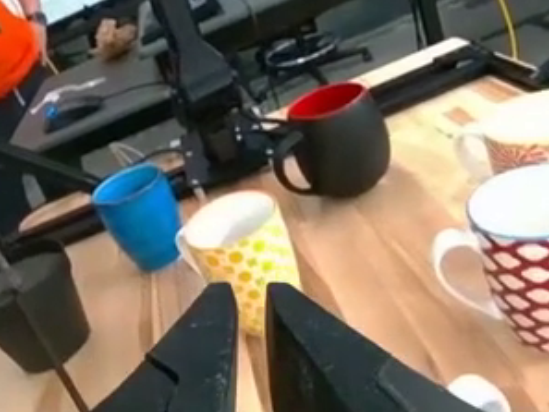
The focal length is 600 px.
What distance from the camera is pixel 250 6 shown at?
3.531 ft

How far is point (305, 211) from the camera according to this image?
0.689 meters

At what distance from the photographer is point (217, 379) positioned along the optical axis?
69 millimetres

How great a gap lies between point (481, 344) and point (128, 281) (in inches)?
15.34

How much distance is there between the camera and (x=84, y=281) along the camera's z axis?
71.5 centimetres

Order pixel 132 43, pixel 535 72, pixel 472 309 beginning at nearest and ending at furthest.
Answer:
1. pixel 472 309
2. pixel 535 72
3. pixel 132 43

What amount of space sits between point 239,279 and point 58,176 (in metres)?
0.392

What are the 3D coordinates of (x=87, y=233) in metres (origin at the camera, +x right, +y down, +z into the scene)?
(-0.261, 0.039, 0.817)

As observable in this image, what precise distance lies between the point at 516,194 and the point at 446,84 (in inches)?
17.95

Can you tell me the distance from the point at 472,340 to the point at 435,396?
418 millimetres

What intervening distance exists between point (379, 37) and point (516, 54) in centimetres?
92.4

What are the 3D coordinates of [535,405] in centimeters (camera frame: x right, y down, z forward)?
(16.2, 12.6, 40.1)

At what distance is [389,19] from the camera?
11.963 ft

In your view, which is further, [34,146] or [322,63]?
[322,63]

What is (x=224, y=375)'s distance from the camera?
0.233 feet

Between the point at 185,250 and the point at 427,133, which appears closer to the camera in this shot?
the point at 185,250

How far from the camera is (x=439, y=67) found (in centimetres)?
86.2

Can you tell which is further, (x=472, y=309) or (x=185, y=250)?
(x=185, y=250)

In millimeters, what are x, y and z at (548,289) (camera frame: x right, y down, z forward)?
(164, 51, 390)

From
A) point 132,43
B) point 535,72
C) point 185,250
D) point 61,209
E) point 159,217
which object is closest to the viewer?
point 185,250

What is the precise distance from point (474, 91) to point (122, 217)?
0.478 meters

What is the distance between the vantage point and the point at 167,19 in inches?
27.64

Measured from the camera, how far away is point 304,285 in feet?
1.893
